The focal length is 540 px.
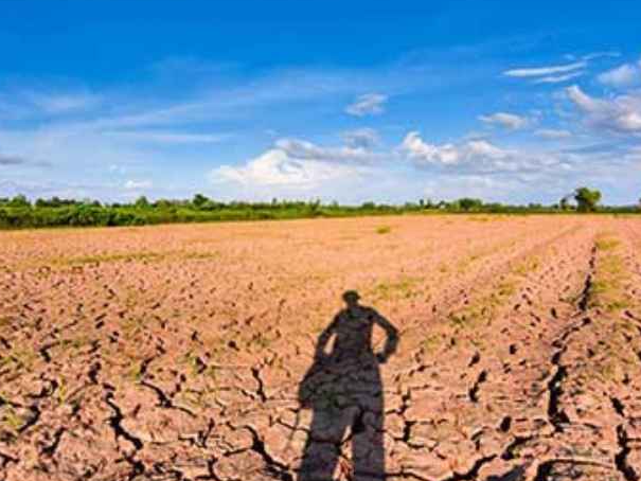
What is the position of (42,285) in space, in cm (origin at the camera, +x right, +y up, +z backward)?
(-518, -84, -994)

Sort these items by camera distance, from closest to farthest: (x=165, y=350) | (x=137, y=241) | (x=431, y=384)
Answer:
(x=431, y=384) → (x=165, y=350) → (x=137, y=241)

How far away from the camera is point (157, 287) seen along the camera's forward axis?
9.82 meters

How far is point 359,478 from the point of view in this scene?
3123mm

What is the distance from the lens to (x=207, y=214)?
45.1m

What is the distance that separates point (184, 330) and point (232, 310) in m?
1.26

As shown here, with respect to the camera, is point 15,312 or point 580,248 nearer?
point 15,312

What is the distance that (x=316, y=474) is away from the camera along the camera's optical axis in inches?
125

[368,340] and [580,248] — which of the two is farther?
[580,248]

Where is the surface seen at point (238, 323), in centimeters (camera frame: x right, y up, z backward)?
(-107, -109, -701)

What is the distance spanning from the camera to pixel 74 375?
486 cm

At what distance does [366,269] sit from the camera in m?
12.4

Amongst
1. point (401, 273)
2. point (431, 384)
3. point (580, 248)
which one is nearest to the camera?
point (431, 384)

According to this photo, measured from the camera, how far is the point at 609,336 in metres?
6.02

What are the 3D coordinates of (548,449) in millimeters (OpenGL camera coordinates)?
(1468, -1350, -3452)

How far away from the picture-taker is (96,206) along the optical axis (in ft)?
132

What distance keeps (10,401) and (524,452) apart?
3.86 meters

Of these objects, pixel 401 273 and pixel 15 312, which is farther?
pixel 401 273

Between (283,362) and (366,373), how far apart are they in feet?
2.88

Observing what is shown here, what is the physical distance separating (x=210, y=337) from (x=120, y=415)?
2.30 metres

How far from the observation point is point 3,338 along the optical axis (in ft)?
20.0

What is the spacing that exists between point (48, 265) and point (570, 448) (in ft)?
41.3

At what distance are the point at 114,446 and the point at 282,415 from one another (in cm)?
118
